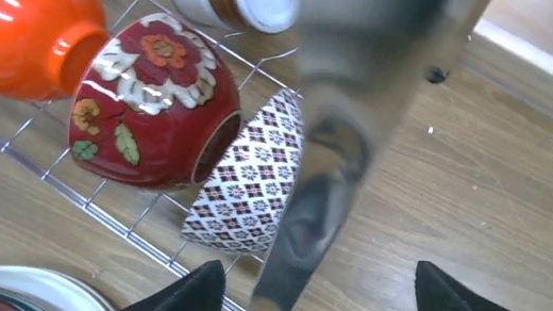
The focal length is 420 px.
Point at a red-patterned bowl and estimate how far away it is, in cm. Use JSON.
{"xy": [156, 109], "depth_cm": 22.2}
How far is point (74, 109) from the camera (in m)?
0.218
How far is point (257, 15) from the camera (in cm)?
27.5
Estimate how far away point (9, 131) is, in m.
0.362
